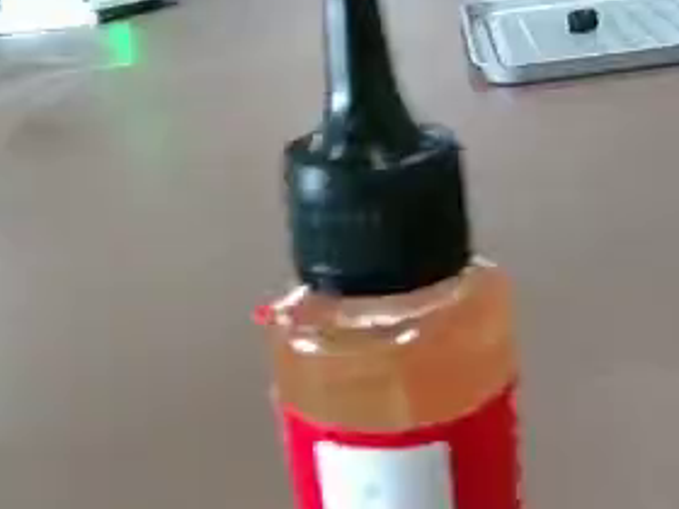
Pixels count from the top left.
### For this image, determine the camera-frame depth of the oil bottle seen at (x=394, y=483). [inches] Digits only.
4.5

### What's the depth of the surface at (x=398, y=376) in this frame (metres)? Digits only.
0.109

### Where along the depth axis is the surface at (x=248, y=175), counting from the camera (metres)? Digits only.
0.472

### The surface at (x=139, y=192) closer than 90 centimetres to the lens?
Yes

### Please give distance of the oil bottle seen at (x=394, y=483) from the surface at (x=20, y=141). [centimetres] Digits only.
55.3

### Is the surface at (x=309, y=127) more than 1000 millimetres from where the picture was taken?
No

